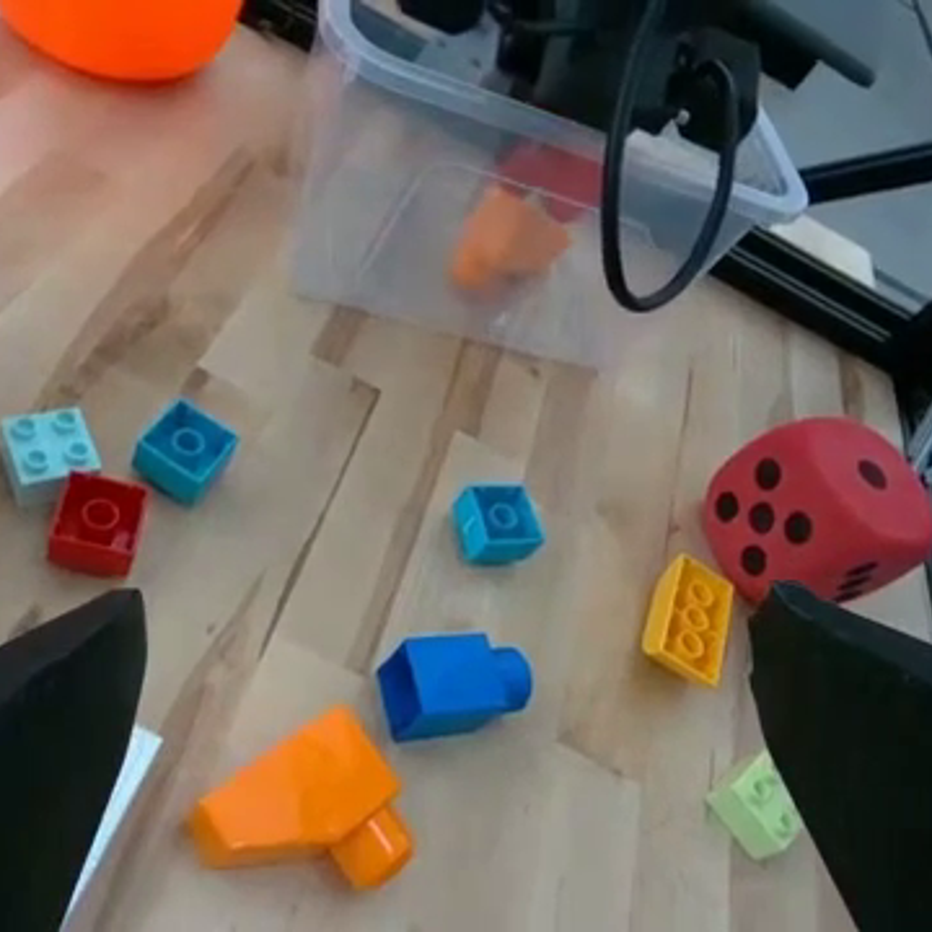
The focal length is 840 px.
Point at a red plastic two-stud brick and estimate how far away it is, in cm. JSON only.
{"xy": [91, 532], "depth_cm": 31.7}
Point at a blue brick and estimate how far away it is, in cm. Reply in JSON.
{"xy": [454, 682], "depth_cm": 32.5}
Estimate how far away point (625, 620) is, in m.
0.415
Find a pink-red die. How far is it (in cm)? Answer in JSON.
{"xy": [816, 500], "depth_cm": 40.9}
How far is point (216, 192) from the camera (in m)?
0.486
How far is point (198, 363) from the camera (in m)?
0.410
